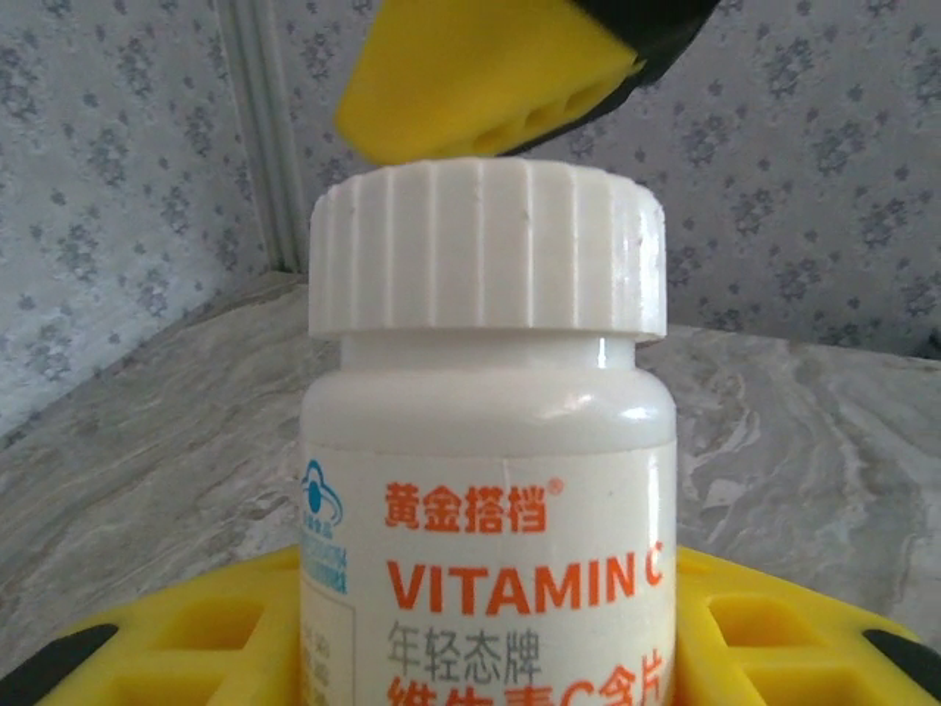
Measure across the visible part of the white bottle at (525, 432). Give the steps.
Actual size ≈ 3.8 cm
Opposite edges: (302, 432), (674, 432)
Size in the image = 674 - 302 = 372 px
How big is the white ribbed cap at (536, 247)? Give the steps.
Actual size ≈ 3.7 cm
Opposite edges: (313, 246), (664, 249)
Size in the image = √((664 - 313)² + (249 - 246)²) = 351 px
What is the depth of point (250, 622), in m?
0.074
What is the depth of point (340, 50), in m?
0.606
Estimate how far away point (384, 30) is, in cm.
11.6
